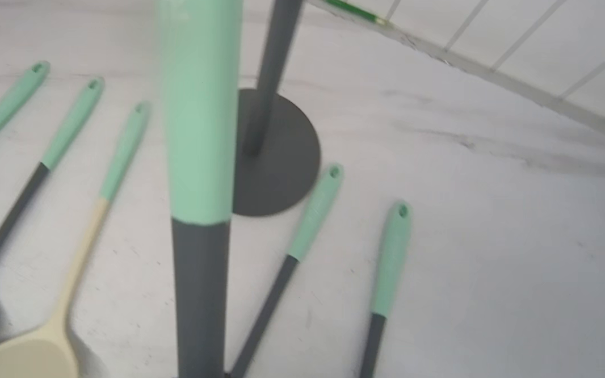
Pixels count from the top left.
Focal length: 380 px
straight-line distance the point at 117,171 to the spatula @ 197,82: 0.33 m
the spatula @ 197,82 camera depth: 0.06 m
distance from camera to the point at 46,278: 0.30 m
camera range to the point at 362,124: 0.44 m
